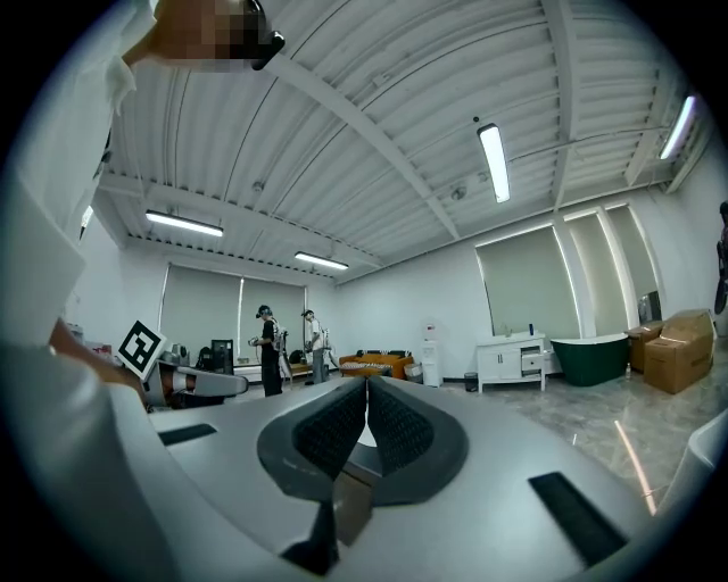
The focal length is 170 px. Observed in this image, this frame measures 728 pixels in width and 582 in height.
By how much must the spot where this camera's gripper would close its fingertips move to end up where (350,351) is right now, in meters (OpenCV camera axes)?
(-0.462, 1.697, 4.761)

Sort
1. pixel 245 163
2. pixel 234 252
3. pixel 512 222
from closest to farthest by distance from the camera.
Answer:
pixel 245 163 → pixel 512 222 → pixel 234 252

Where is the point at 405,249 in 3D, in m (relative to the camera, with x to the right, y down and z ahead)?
(0.886, -0.983, 3.825)

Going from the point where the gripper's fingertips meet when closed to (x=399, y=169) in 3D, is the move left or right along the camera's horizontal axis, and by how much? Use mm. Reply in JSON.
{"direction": "right", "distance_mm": 356}

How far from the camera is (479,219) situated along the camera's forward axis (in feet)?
8.902

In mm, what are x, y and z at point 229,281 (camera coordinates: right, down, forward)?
(-3335, -265, 3510)

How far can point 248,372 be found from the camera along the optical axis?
3184mm

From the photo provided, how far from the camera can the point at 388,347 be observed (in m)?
4.060

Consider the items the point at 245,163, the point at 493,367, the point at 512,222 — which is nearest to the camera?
the point at 245,163

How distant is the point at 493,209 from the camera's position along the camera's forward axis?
2.406m

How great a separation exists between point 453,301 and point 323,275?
12.362 feet

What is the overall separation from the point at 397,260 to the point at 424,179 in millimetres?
2160

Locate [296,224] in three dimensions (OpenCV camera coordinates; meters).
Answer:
(-1.191, -1.145, 2.669)

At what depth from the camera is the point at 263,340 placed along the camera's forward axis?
2.364 meters

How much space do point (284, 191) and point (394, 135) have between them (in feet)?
4.794

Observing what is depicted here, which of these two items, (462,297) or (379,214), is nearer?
(379,214)

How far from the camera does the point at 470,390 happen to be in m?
2.354

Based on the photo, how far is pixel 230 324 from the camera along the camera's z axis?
3.402 m

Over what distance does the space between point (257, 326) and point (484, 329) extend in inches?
195.93

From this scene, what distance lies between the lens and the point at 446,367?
3079mm

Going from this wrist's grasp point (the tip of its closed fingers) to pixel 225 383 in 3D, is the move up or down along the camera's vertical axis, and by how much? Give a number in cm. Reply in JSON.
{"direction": "down", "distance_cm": 7.5}

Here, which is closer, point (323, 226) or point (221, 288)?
point (323, 226)

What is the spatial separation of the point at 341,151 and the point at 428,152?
94.3cm

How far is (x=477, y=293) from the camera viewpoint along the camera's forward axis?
9.589ft

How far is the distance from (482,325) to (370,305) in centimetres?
274.8

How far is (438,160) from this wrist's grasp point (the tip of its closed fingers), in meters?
2.346

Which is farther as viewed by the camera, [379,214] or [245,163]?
[379,214]
